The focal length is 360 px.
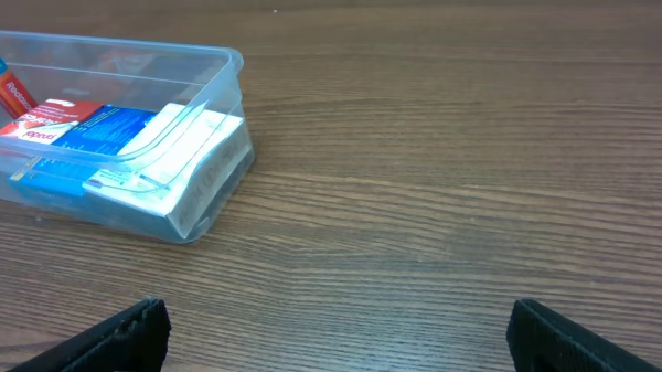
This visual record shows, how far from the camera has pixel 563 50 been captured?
412mm

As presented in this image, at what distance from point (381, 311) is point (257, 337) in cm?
7.7

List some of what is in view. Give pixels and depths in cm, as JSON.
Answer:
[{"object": "container", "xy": [221, 73], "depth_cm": 25.7}]

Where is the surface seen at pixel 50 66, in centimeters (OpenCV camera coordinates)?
(-27.6, -11.7, 35.1)

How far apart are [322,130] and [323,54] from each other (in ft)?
0.513

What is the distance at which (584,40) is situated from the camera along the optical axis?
0.423 m

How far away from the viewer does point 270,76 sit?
0.432 metres

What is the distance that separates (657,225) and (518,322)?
0.770ft

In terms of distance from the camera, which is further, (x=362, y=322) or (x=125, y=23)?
(x=125, y=23)

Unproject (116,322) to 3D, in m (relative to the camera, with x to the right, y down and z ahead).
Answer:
(-0.046, 0.029, 0.077)

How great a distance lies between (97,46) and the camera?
0.310 m

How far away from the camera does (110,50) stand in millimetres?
308

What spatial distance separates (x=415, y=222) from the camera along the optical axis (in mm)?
265

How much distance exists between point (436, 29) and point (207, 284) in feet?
1.397

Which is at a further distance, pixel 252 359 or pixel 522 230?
pixel 522 230

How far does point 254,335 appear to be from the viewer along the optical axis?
0.219 metres

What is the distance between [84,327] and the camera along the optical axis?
234 millimetres

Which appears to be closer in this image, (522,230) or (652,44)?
(522,230)
